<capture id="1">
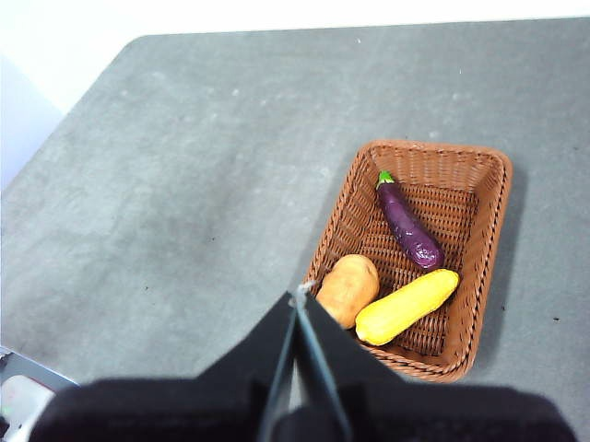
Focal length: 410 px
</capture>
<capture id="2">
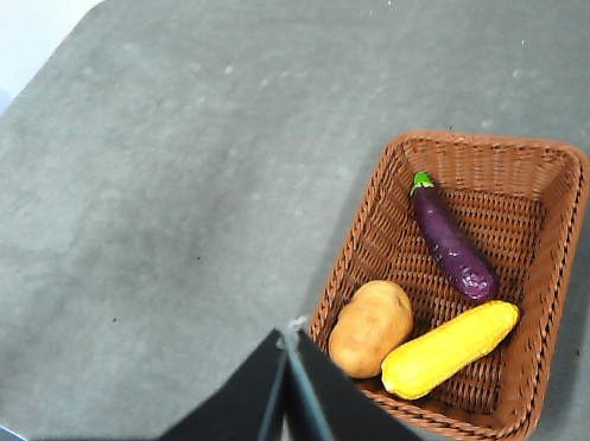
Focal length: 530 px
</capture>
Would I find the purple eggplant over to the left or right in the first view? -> right
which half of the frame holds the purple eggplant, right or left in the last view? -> right
